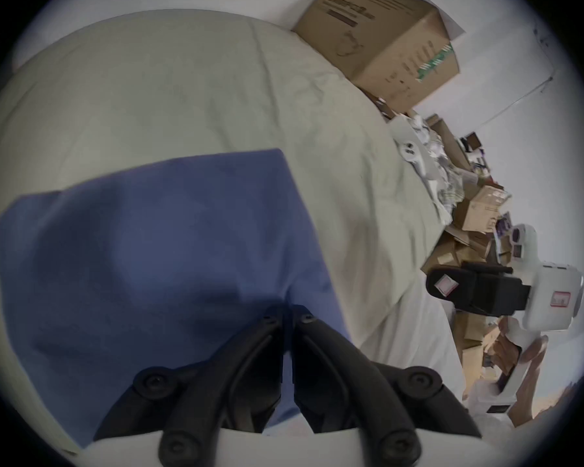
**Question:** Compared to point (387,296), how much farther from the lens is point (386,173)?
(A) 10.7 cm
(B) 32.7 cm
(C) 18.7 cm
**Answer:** (A)

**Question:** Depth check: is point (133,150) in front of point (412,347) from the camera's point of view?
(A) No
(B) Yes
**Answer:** (B)

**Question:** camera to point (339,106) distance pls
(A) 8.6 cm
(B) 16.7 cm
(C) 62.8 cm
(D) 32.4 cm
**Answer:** (D)

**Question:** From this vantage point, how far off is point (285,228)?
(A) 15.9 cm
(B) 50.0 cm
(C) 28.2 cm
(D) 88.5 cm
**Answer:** (A)

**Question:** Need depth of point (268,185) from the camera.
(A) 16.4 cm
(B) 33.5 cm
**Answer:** (A)

